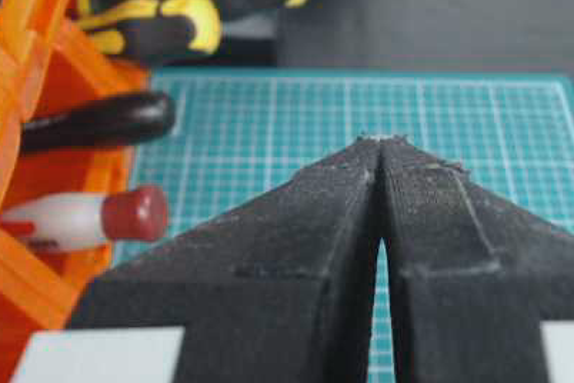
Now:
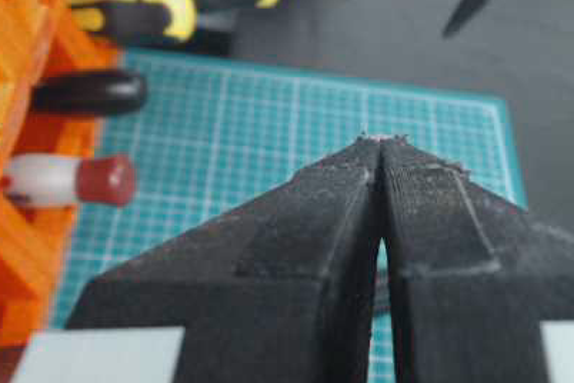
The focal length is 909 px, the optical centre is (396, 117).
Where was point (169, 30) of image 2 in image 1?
[193, 44]
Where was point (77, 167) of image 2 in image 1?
[102, 204]
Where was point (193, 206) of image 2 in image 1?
hidden
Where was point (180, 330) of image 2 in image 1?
on the gripper
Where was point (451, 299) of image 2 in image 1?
on the gripper
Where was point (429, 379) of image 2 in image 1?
on the gripper
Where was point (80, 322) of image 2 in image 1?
on the gripper
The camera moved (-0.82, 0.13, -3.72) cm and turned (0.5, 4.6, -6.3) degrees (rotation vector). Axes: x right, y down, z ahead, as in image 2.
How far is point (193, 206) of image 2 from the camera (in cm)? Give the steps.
Match in image 1: hidden, so can't triangulate
Estimated depth ≈ 50.4 cm
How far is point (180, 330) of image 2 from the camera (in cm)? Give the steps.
Match in image 1: it moves with the camera, so can't triangulate
Estimated depth ≈ 5.7 cm
